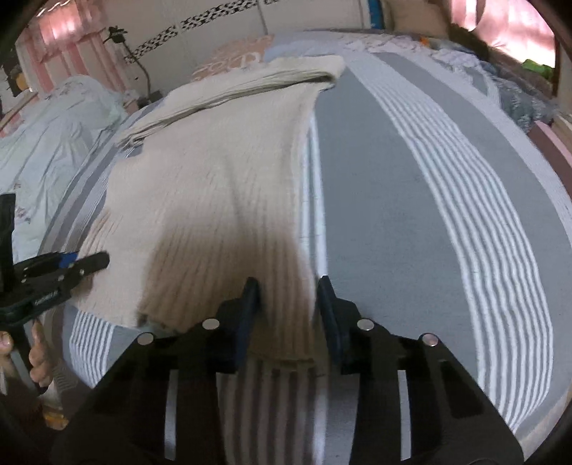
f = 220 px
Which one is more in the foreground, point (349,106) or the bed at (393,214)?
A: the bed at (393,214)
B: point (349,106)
A
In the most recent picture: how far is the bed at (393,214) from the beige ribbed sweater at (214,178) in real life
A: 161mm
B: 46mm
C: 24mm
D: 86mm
A
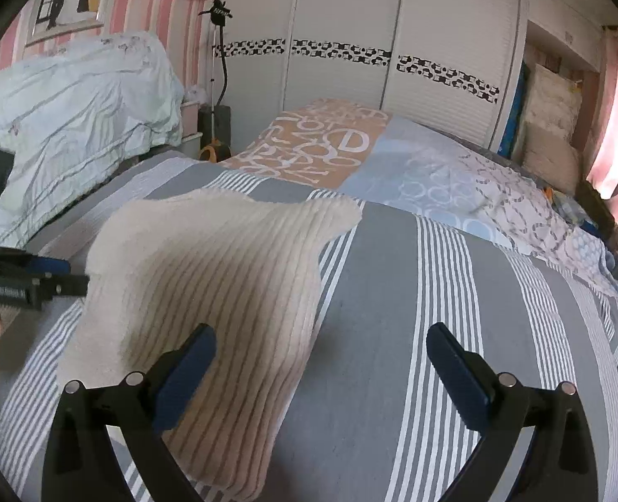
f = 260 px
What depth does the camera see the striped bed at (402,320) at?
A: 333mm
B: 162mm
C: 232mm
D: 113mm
C
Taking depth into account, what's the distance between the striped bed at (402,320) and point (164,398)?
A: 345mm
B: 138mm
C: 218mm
C
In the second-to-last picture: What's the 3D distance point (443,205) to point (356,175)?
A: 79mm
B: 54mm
A
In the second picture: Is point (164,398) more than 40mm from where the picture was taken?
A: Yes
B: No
A
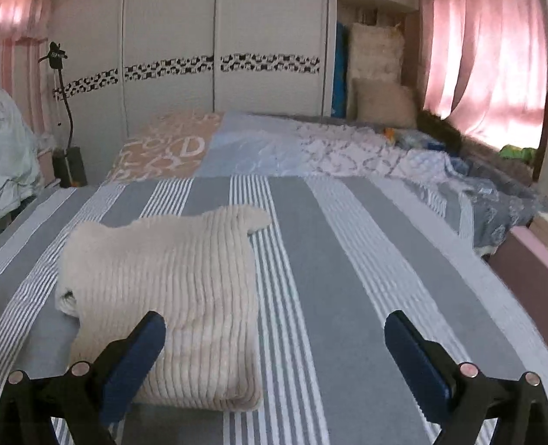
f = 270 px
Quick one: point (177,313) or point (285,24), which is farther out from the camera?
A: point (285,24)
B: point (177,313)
A
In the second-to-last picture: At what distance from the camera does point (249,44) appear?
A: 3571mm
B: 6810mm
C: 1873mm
C
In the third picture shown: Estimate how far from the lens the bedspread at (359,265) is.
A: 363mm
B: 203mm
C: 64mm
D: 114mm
A
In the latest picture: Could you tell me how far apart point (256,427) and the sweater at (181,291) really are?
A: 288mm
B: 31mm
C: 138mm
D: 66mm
C
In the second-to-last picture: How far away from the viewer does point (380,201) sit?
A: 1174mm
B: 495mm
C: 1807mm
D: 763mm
D
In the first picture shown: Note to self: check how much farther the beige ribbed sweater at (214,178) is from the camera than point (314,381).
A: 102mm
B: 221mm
A
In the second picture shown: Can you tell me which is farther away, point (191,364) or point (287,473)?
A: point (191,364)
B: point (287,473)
B
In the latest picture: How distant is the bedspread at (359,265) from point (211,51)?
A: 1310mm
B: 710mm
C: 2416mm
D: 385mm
C
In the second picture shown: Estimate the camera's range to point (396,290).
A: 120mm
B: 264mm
B
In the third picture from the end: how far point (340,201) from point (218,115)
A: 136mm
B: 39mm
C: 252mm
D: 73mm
C
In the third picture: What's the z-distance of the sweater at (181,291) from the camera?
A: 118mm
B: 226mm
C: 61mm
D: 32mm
B
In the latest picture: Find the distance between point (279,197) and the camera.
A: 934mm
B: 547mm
B
